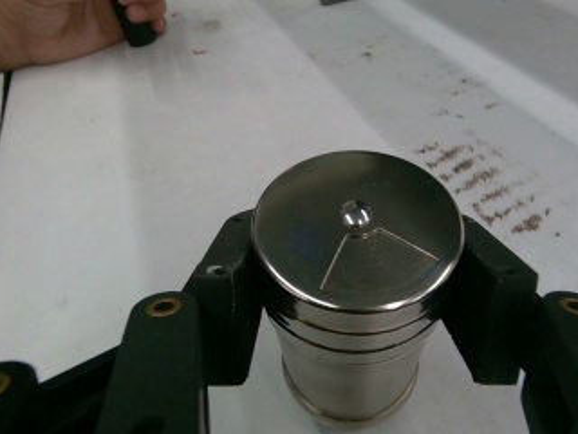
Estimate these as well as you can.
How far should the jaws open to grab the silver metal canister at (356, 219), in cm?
3.6 centimetres.
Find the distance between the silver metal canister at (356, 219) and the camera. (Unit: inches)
3.1 inches.
